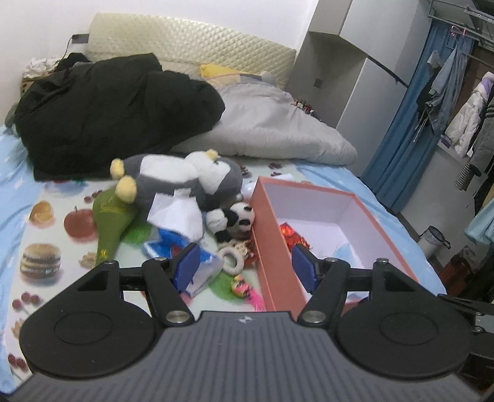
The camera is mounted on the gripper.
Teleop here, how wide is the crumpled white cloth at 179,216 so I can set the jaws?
11.1 cm or so.
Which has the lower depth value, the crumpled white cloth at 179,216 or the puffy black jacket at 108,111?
The closer one is the crumpled white cloth.
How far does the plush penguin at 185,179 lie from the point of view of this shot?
Somewhere near 49.5 cm.
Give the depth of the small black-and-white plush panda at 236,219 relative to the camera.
The small black-and-white plush panda at 236,219 sits about 50.2 cm away.
